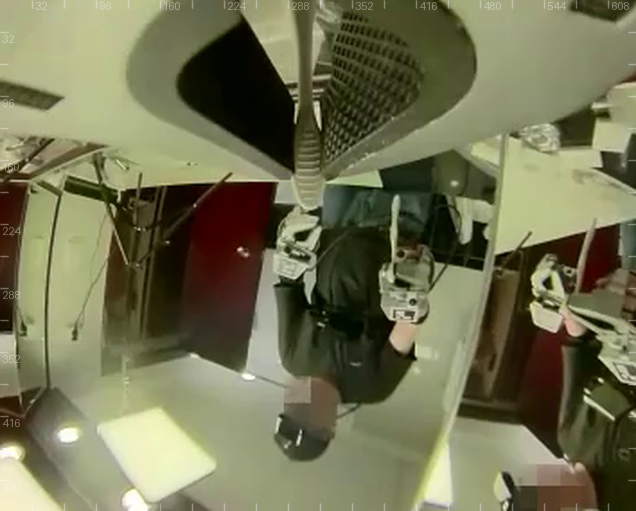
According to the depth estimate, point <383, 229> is 951 millimeters from the camera.
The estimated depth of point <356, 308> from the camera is 909 millimeters.
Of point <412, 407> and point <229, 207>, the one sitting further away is point <229, 207>.
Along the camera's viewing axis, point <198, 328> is 2036 millimeters out.
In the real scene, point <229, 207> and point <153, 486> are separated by 1842 millimeters, point to point.
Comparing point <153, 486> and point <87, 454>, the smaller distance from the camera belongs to point <153, 486>.
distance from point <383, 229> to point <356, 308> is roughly 293 millimeters
